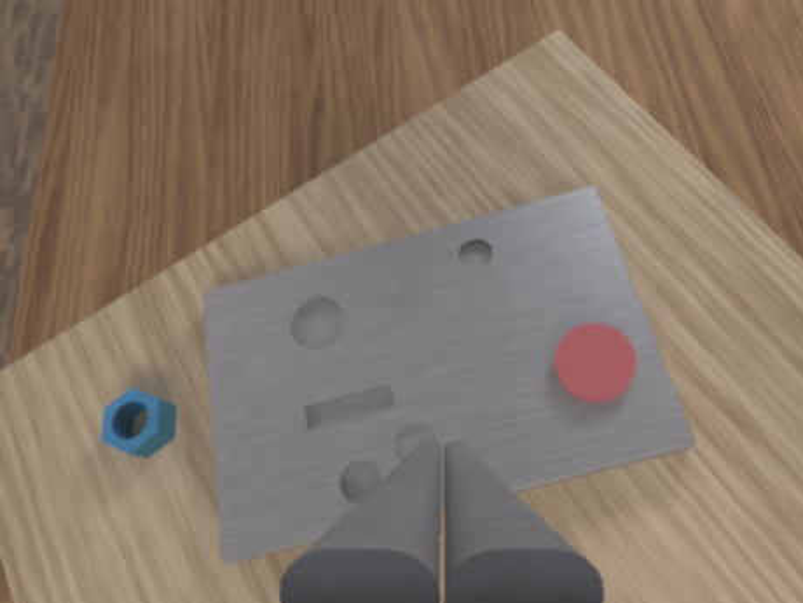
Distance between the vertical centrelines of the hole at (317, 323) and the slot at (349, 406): 4.2 cm
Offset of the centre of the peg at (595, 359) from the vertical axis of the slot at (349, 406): 10.1 cm
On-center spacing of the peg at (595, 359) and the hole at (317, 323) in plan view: 11.9 cm
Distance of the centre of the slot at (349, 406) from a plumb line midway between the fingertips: 6.3 cm
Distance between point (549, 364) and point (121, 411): 18.7 cm
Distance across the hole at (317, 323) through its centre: 2.5 cm
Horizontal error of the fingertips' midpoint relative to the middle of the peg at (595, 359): 7.1 cm
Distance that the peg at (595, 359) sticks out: 0.6 cm
